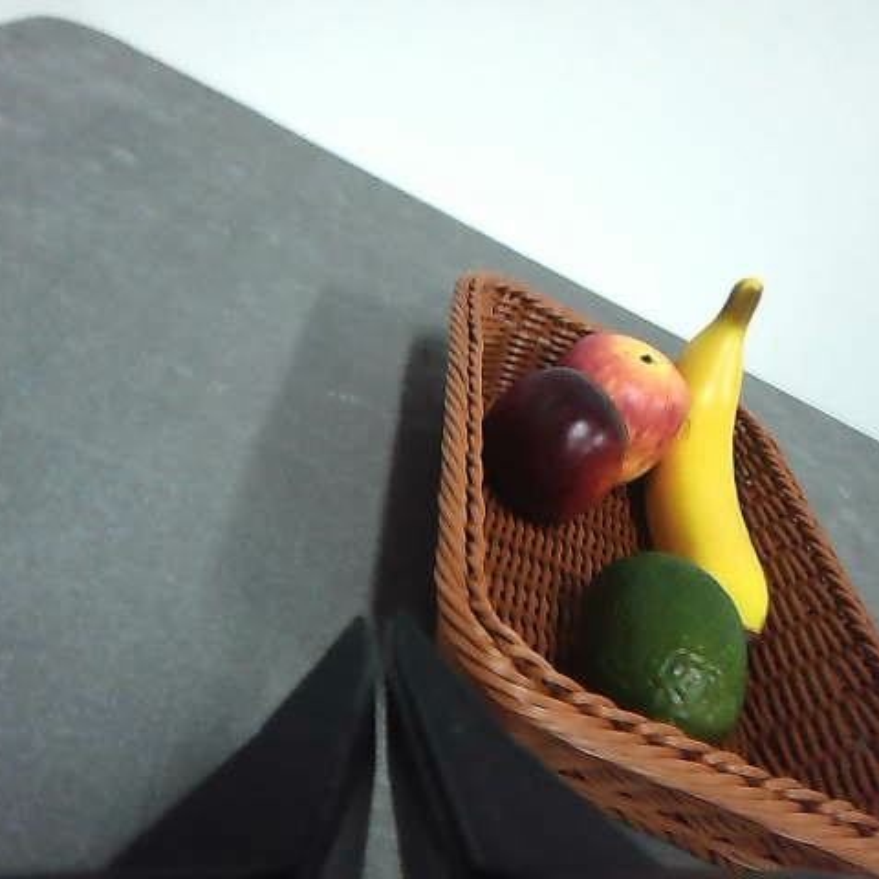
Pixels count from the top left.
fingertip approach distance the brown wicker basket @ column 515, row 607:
6.9 in
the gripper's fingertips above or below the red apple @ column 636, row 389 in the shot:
below
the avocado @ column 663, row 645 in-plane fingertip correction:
right 3.5 in, then down 3.4 in
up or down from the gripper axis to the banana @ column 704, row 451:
down
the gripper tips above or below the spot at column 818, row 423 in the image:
below
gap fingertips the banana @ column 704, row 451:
12.8 in
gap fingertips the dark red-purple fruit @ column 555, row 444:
9.3 in
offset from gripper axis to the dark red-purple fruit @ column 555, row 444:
right 2.8 in, then down 2.0 in
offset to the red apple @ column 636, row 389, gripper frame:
right 4.6 in, then down 1.7 in, then forward 10.5 in
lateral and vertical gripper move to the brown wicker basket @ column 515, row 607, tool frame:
right 2.0 in, then down 4.1 in
